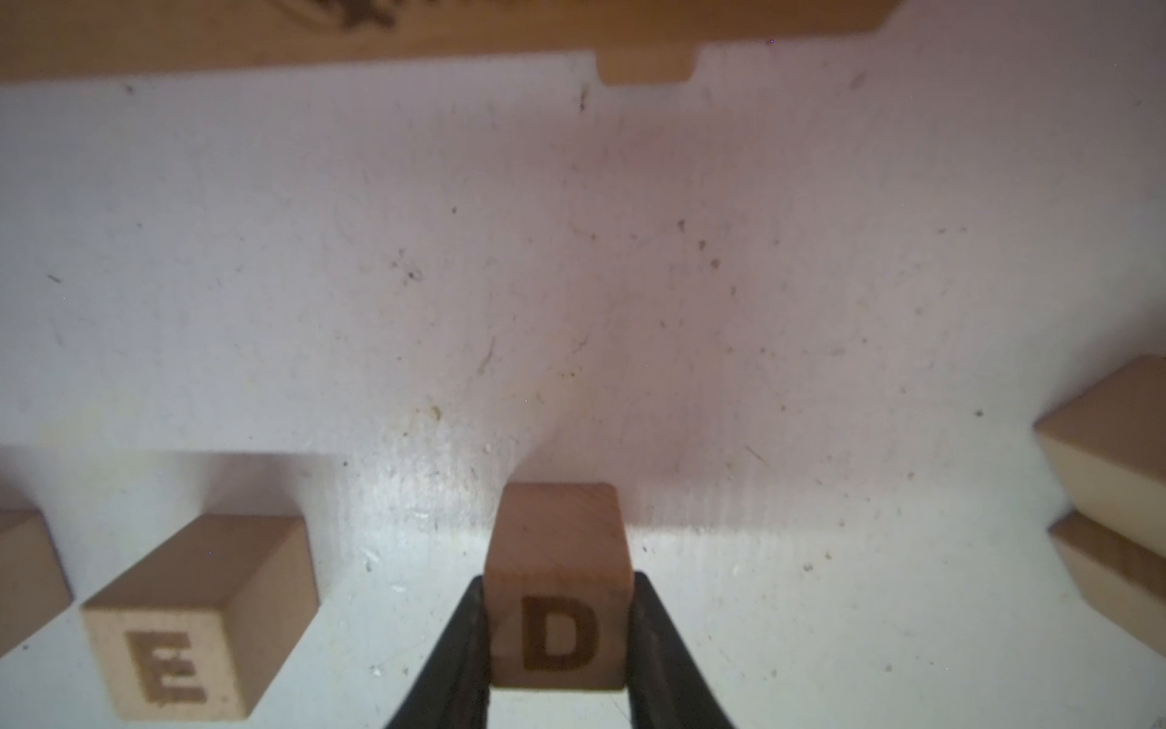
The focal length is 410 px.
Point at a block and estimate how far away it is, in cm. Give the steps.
Location: (556, 581)
Edges: (483, 585), (632, 587)
Size in pixels = sqrt((632 - 483)**2 + (587 - 585)**2) = 149 px
Physical size ~ 2.9 cm
Distance from the camera = focal length * physical size / size in pixels = 410 * 2.9 / 149 = 8.0 cm
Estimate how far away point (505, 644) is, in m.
0.08
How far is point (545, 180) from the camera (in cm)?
9.1
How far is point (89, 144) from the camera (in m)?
0.09
